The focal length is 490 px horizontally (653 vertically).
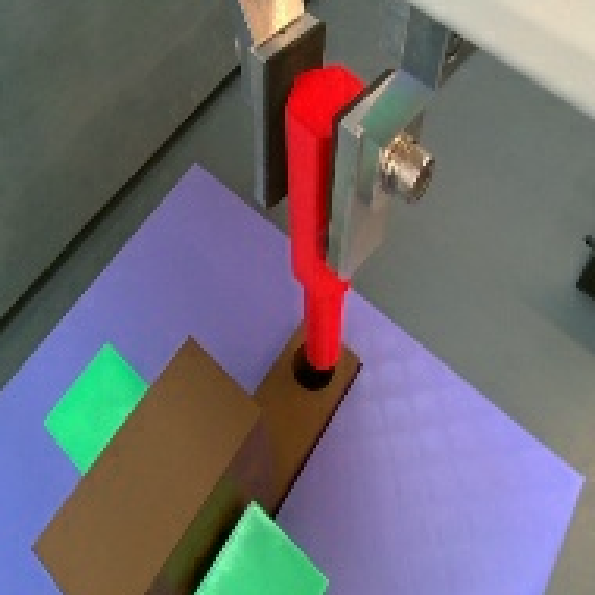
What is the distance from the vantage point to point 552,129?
0.368 m

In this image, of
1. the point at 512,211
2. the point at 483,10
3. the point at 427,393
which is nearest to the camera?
the point at 483,10

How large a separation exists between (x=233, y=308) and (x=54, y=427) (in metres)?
0.101

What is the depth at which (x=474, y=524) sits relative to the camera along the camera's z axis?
20.3 cm

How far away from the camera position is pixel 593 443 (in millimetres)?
271

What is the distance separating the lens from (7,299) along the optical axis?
0.998 feet

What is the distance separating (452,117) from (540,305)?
13.0cm

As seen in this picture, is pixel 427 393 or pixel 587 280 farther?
pixel 587 280

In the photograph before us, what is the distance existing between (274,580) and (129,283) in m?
0.152

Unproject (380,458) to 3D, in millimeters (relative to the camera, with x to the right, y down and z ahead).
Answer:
(36, 53, 215)

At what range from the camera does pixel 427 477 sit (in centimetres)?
21.1

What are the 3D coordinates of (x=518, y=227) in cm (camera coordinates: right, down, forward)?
(14.8, -3.5, 33.2)

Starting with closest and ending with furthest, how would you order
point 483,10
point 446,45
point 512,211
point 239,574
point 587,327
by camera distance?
point 483,10 < point 446,45 < point 239,574 < point 587,327 < point 512,211

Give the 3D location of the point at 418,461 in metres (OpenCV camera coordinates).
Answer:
(0.052, 0.054, 0.214)

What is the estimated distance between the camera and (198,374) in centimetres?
14.3

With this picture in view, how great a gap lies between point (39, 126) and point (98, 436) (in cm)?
21.4

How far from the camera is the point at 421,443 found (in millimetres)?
217

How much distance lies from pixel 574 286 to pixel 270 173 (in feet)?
0.813

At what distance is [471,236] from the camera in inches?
12.97

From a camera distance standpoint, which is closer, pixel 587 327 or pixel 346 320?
pixel 346 320

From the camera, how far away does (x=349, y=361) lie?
0.223m

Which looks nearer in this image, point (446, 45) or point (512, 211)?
point (446, 45)

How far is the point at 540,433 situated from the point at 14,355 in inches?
12.36
